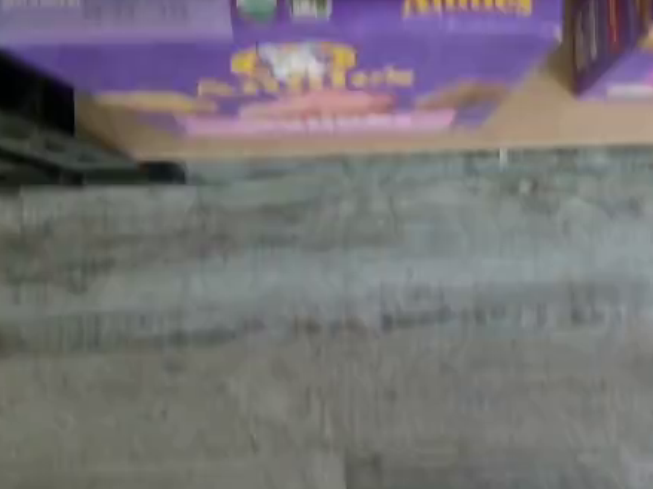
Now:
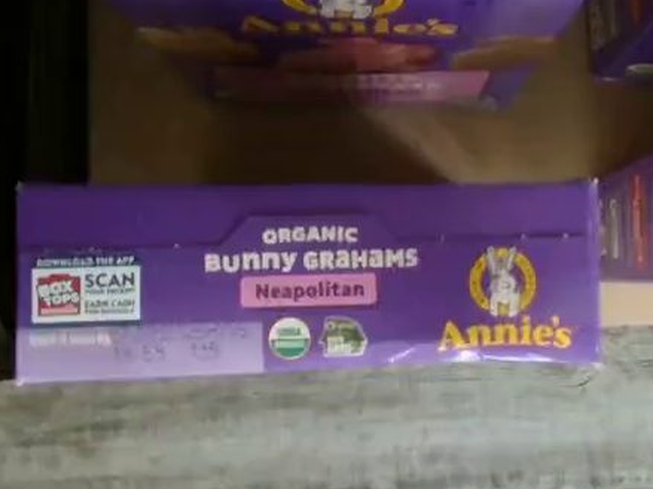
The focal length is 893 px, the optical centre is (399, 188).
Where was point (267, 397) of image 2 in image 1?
[254, 237]
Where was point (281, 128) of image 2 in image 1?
out of view
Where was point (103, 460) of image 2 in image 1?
[93, 297]
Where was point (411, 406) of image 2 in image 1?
[396, 245]
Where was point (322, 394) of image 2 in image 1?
[308, 234]
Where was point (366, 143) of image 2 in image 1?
out of view
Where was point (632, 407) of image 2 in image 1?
[614, 246]
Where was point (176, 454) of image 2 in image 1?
[165, 291]
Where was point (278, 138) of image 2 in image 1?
out of view
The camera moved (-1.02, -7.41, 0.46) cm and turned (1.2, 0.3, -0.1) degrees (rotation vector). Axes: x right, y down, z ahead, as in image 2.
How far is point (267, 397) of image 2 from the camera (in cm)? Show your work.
In image 1: (254, 237)
Lens distortion: small
With the camera's turn undone = (254, 237) rotated by (-1.2, -0.3, 0.1) degrees = (249, 256)
Shift in y = 256 - 397 = -141 px
Pixels from centre = 256 - 188 = 68 px
Depth = (focal length * move down - pixels from centre * move ahead) / shift = (893 * (-7.41) - 68 * 0.46) / (-141) = (-6617.13 - 31.28) / (-141) = -6648.41 / (-141) = 47.2 cm
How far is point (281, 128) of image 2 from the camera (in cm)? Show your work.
In image 1: out of view, so can't triangulate
Depth by eye ≈ 41.2 cm
